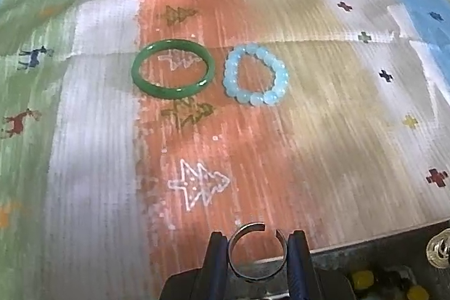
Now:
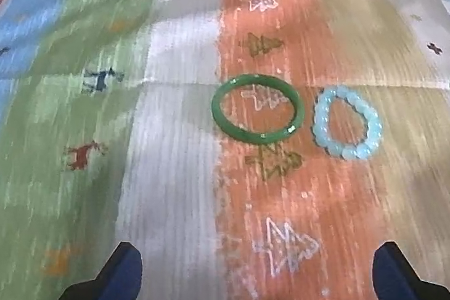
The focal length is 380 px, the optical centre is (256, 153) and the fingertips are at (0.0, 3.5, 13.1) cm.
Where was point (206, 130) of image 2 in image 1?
[126, 91]
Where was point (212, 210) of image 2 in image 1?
[132, 157]
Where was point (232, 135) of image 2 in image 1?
[149, 93]
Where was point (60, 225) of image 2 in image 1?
[2, 184]
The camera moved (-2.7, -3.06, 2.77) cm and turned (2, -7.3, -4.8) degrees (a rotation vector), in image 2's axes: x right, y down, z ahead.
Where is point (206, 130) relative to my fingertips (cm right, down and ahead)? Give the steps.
Same point in image 1: (126, 91)
Lens distortion: too large to triangulate
Depth by eye: about 28.5 cm
Right of the camera = (x - centre x) * depth / focal length = (206 - 256) * 28.5 / 380 = -3.8 cm
Down from the camera = (y - centre y) * depth / focal length = (130 - 153) * 28.5 / 380 = -1.7 cm
From the fingertips = (right, down, depth) - fingertips = (-3.8, -1.7, 28.5) - (0.0, 3.5, 13.1) = (-3.8, -5.2, 15.4) cm
Is that point where the fingertips would close? no
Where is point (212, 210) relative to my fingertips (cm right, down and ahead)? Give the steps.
Same point in image 1: (132, 157)
Lens distortion: small
Corrected for the turn = (132, 157) rotated by (-2, 7.3, 4.8) degrees = (183, 162)
Shift in y = 162 - 210 = -48 px
Pixels from centre = 162 - 153 = 9 px
Depth = (focal length * move down - pixels from centre * move ahead) / shift = (380 * (-3.06) - 9 * 2.77) / (-48) = (-1162.8 - 24.93) / (-48) = -1187.73 / (-48) = 24.7 cm
Right of the camera = (x - centre x) * depth / focal length = (212 - 256) * 24.7 / 380 = -2.9 cm
Down from the camera = (y - centre y) * depth / focal length = (210 - 153) * 24.7 / 380 = 3.7 cm
From the fingertips = (right, down, depth) - fingertips = (-2.9, 3.7, 24.7) - (0.0, 3.5, 13.1) = (-2.9, 0.2, 11.6) cm
Is that point where the fingertips would close? no
